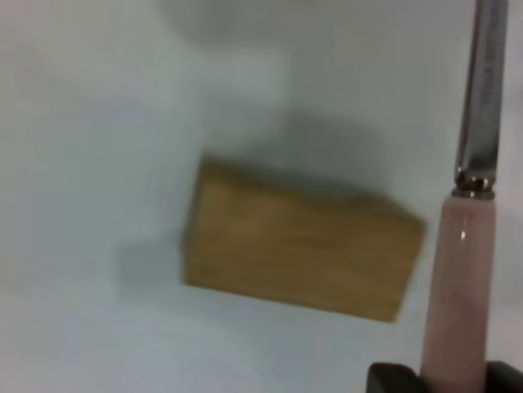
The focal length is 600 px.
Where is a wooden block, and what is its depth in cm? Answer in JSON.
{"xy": [299, 243], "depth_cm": 18.2}
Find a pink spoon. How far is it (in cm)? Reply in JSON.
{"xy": [460, 288], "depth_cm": 12.2}
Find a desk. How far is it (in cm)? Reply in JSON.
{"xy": [18, 199], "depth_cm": 20.0}
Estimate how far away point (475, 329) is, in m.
0.118
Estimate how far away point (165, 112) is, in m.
0.191
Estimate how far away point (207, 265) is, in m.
0.186
